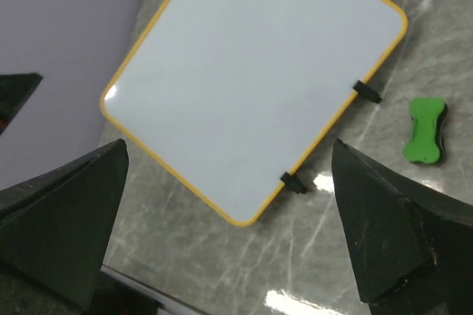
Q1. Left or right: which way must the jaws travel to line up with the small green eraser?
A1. Right

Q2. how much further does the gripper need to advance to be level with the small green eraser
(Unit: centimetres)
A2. 12.5 cm

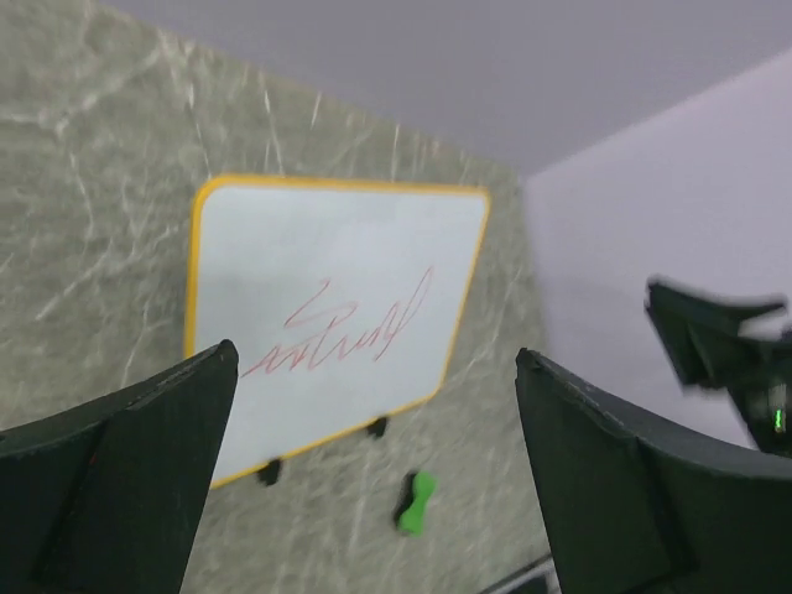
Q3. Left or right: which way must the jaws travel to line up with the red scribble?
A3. Left

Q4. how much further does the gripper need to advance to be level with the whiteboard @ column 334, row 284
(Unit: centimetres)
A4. 21.0 cm

